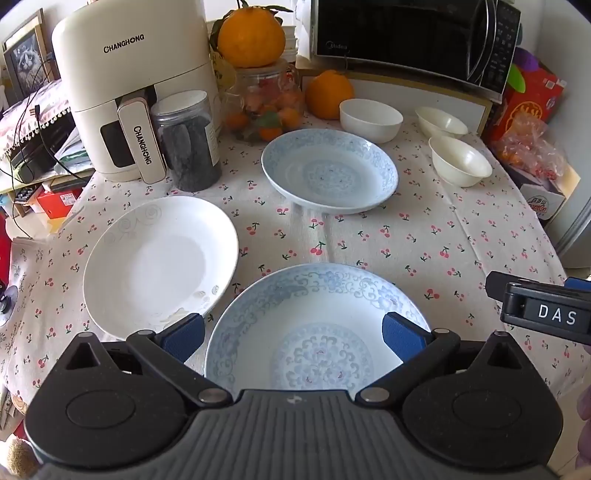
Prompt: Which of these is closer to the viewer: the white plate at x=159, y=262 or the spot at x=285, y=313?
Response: the spot at x=285, y=313

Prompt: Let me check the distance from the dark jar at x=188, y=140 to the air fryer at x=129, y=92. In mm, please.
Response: about 112 millimeters

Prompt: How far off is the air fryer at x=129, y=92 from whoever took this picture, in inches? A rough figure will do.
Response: about 10 inches

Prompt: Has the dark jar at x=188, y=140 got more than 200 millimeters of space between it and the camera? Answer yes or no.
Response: yes

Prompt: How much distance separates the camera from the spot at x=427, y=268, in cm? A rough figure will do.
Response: about 27 centimeters

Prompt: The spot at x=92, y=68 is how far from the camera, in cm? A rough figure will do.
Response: about 21 centimeters

